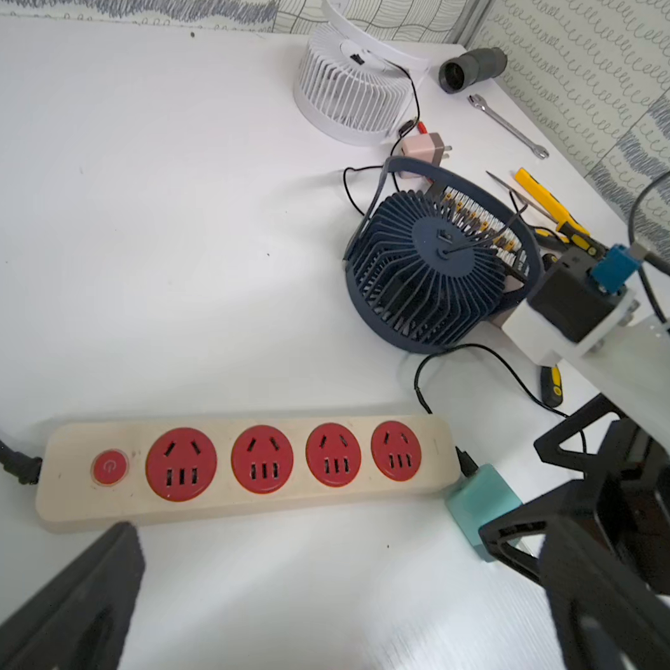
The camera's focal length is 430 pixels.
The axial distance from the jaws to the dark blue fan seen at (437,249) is 10.8 in.
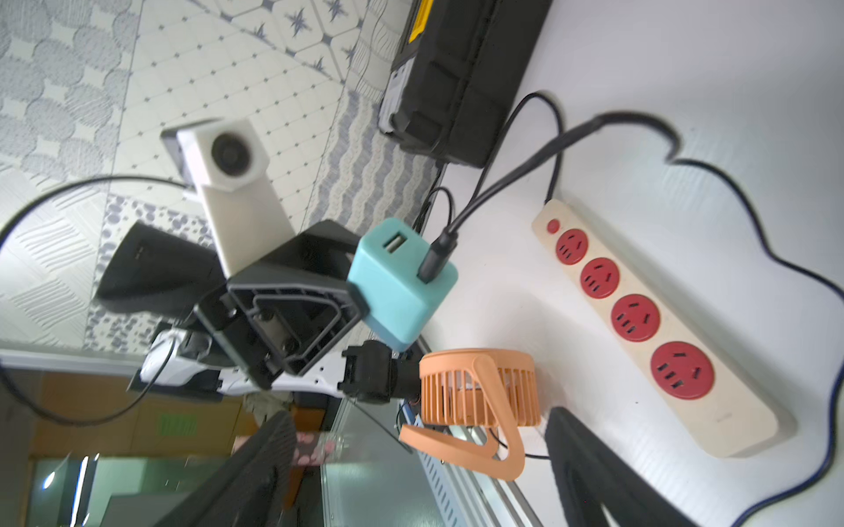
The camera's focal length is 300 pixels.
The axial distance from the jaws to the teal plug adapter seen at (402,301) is 1.9 in.
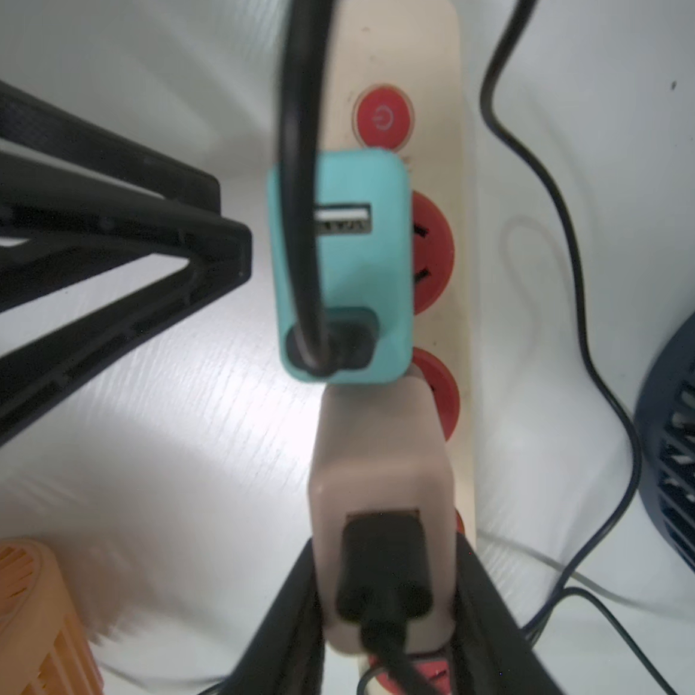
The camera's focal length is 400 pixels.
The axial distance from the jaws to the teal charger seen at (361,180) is 0.3 in.
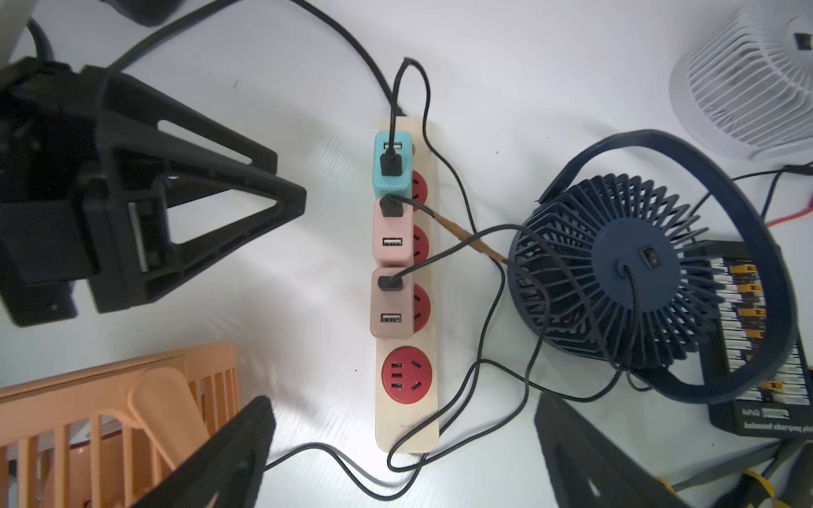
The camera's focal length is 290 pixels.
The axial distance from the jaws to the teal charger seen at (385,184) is 4.7 in.
